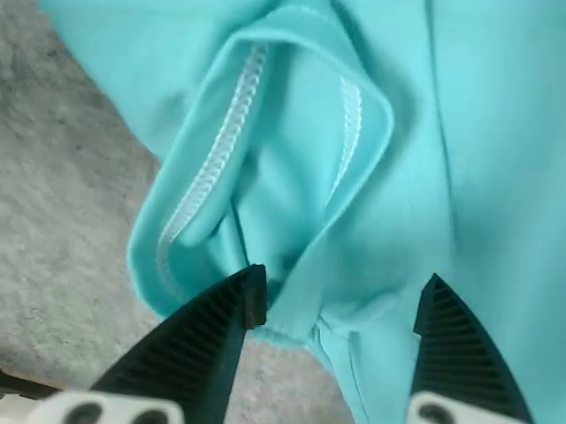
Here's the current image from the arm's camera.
- So how far away from us is point (162, 239) in this picture?
- About 13.3cm
- So how far away from us is the stitched neck hem seen at (222, 150) in this picture?
- About 12.2cm
- So how far away from us is point (464, 377) in this picture?
- About 8.3cm
- So how far away from us is point (316, 156) in this picture?
- About 12.7cm
- So how far away from us is point (136, 192) in this picture?
- About 14.4cm
- So how far away from us is point (103, 350) in this picture?
- About 20.1cm
- Distance of point (37, 236) from the lens?
- About 16.1cm
- What depth would a depth sensor at the camera report for point (512, 137)?
- About 11.9cm
